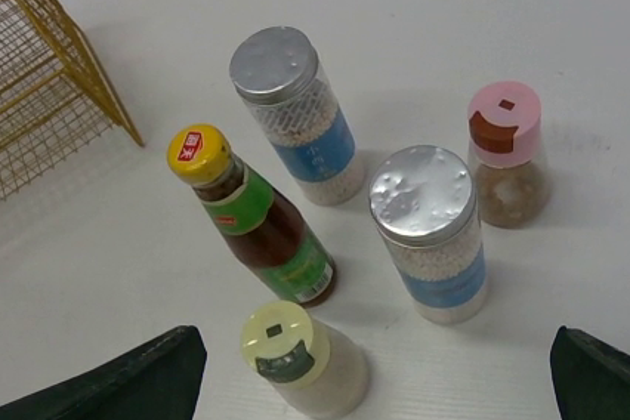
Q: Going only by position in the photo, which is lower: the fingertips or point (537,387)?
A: Point (537,387)
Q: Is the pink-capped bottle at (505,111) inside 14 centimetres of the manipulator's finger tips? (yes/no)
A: No
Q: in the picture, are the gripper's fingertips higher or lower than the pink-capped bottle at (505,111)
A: Lower
